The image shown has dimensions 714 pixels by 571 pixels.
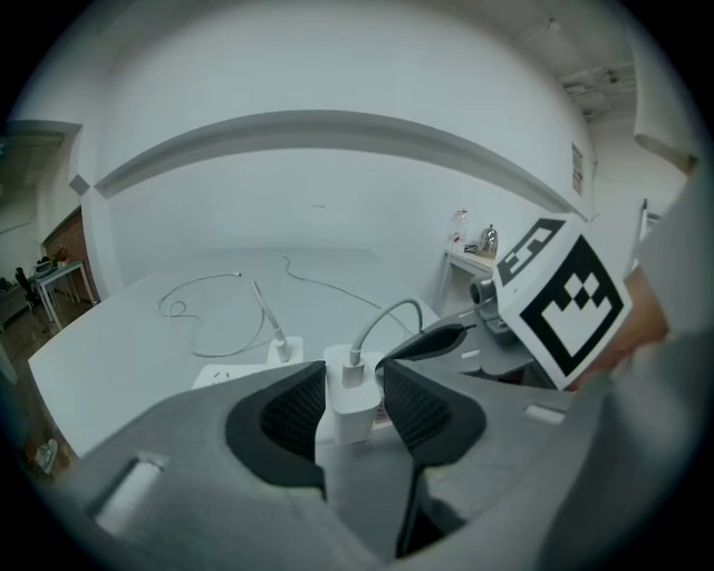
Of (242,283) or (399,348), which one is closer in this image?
(399,348)

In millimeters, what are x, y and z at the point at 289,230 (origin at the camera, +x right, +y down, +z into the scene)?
(-424, -338, 991)

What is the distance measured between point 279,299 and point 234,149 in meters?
1.133

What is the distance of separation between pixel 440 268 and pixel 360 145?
987 mm

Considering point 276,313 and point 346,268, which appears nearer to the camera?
point 276,313

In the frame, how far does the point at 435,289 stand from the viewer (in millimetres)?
1244

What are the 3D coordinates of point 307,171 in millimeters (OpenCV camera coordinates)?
(-295, -672, 871)

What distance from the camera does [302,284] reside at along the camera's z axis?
46.2 centimetres

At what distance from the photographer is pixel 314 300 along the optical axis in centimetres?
38.6

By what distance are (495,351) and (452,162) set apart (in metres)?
1.309

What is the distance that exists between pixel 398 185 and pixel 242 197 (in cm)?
98.8

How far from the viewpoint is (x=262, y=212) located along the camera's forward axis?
3.053ft

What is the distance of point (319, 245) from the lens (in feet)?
3.435

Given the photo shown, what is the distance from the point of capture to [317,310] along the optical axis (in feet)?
1.137

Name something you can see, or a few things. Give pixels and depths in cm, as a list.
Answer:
- charger (348, 410): 9.1 cm

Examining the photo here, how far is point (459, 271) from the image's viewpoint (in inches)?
45.92

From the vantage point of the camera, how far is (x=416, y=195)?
97.4 centimetres

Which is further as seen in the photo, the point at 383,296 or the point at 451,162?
the point at 451,162
